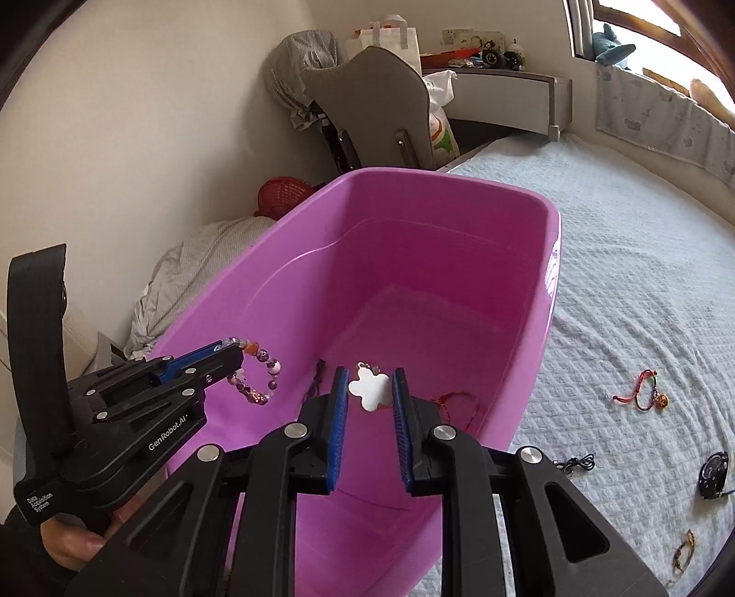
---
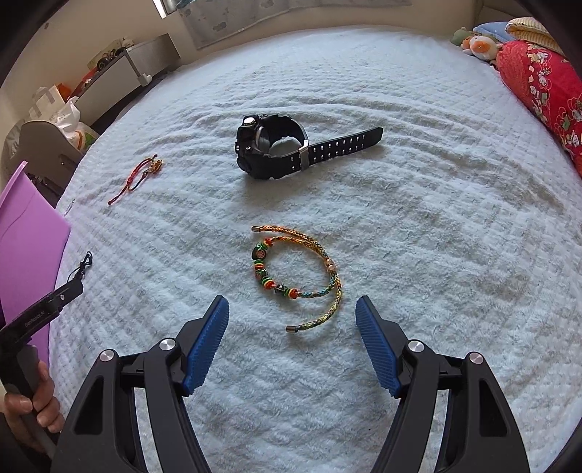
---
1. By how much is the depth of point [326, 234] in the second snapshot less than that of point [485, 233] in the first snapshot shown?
12.8 cm.
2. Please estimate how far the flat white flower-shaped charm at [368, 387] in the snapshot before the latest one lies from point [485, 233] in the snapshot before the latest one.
Around 23.5 cm.
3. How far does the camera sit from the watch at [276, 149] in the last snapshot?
Around 20.8 cm.
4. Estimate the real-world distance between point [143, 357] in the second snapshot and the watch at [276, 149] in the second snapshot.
Around 20.5 cm.
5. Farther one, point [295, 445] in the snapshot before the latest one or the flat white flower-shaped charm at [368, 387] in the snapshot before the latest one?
The flat white flower-shaped charm at [368, 387] in the snapshot before the latest one.
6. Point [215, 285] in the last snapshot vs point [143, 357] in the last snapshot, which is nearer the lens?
Point [143, 357] in the last snapshot.
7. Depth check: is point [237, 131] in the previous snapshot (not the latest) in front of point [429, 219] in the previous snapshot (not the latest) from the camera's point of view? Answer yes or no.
No.
